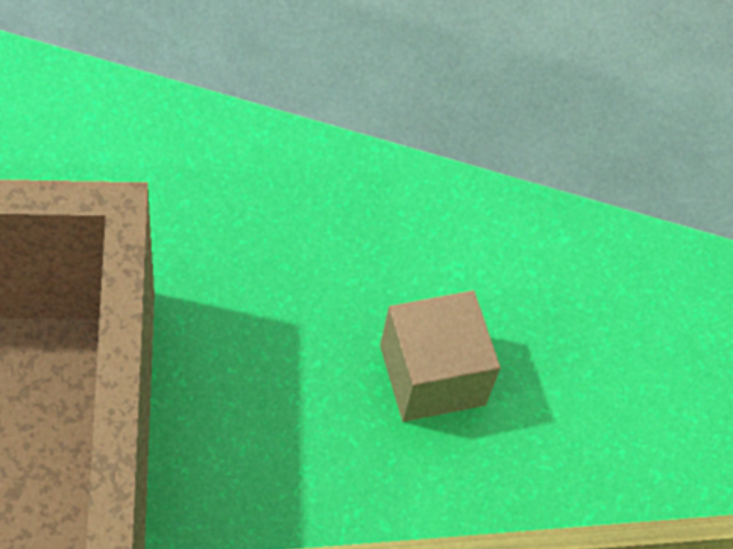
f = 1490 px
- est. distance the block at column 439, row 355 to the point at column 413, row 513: 0.056 m
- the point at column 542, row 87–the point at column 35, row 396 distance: 0.493 m
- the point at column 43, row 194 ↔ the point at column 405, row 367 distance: 0.136 m
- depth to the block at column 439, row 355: 0.516 m
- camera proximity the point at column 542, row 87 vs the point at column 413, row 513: the point at column 413, row 513
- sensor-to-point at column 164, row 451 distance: 0.522 m
